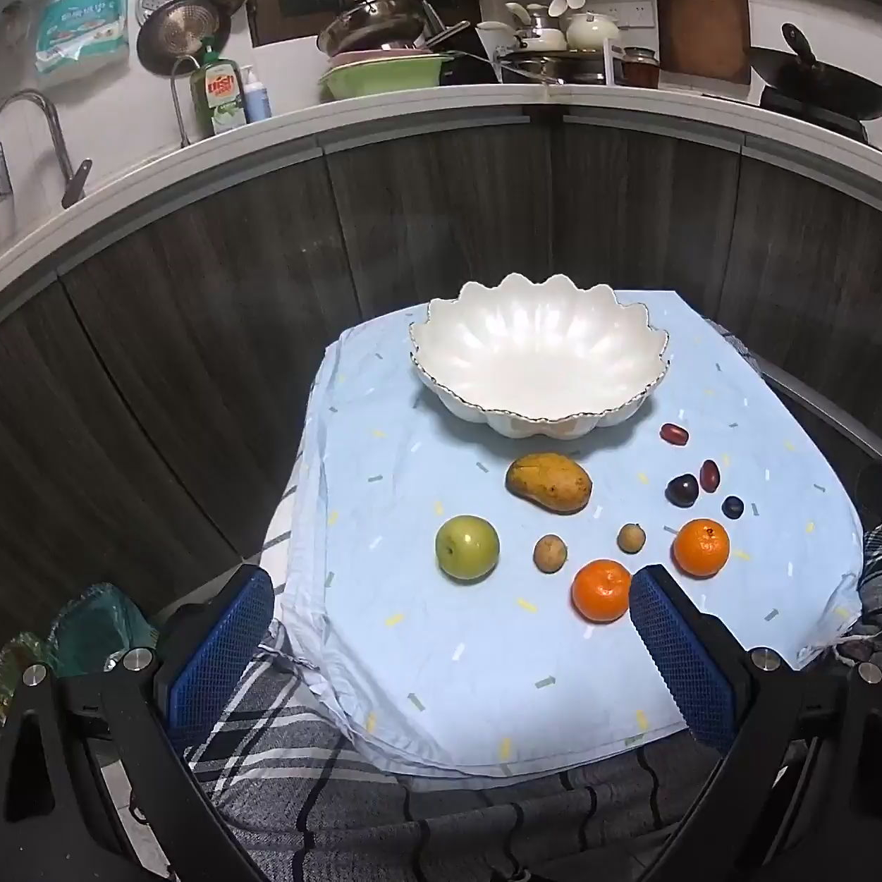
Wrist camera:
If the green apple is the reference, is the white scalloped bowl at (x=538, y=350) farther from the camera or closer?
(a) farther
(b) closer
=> a
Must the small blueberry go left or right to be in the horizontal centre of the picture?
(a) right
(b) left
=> b
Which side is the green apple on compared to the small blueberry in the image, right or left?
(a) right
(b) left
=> b
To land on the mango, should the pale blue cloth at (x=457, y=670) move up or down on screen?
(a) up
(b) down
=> a
